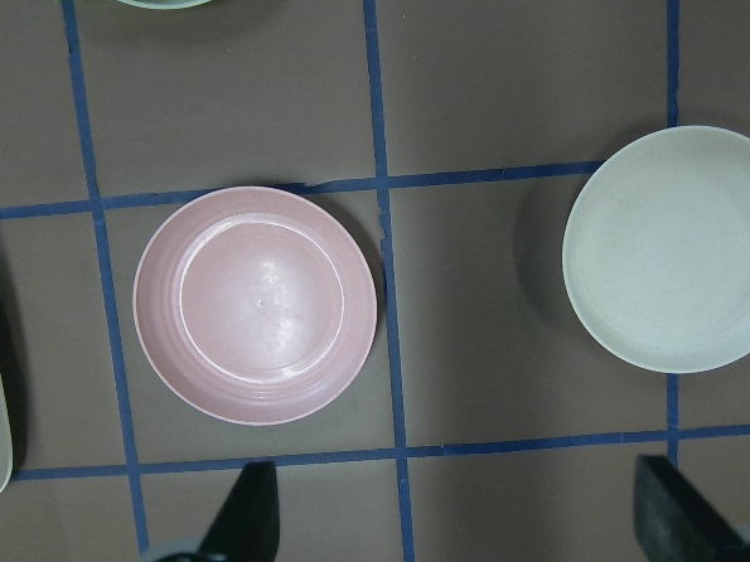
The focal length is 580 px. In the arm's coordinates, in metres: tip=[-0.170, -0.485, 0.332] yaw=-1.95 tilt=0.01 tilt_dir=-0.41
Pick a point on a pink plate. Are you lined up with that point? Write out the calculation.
Pink plate: at (256, 291)
Where the gripper would land: (424, 289)
Gap right in the image ≈ -0.144 m
Gap up in the image ≈ 0.001 m
Image right, in the arm's axes = (cos(yaw), sin(yaw)) = (cos(-1.95), sin(-1.95)) = (-0.370, -0.929)
Image up, in the arm's axes = (-sin(yaw), cos(yaw)) = (0.929, -0.370)
Move = gap right × image right + gap up × image up = -0.144 × (-0.370, -0.929) + 0.001 × (0.929, -0.370) = (0.054, 0.133) m
Target = tip + move = (-0.170, -0.485) + (0.054, 0.133) = (-0.116, -0.352) m
Length of the move = √(0.054² + 0.133²) = 0.144 m
Lined up (within 0.02 m)? 0.144 ≥ 0.02, so no
